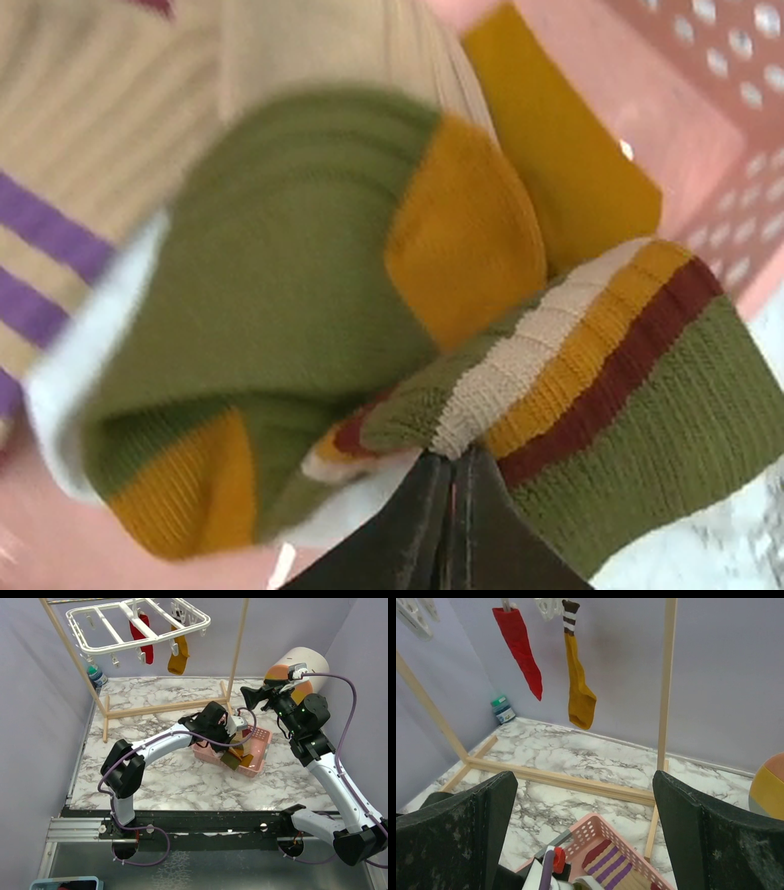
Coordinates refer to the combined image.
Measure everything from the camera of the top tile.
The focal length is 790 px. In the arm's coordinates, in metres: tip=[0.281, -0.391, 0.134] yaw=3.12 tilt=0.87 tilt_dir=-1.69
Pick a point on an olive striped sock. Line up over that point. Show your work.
Olive striped sock: at (631, 406)
Going straight down, the gripper lands at: (433, 420)
Offset right in the image ≈ 0.030 m
Offset up in the image ≈ 0.012 m
Image right, in the arm's axes = (cos(yaw), sin(yaw)) = (cos(3.12), sin(3.12)) = (-1.000, 0.022)
Image up, in the arm's axes = (-sin(yaw), cos(yaw)) = (-0.022, -1.000)
Move = offset right · image right + offset up · image up = 0.030 · (-1.000, 0.022) + 0.012 · (-0.022, -1.000) = (-0.030, -0.011) m
Target = tip + move = (0.281, -0.391) + (-0.030, -0.011) = (0.251, -0.402) m
Distance to move = √((-0.030)² + (-0.011)²) = 0.032 m
Lined up before the move (within 0.02 m)? 0.032 ≥ 0.02, so no
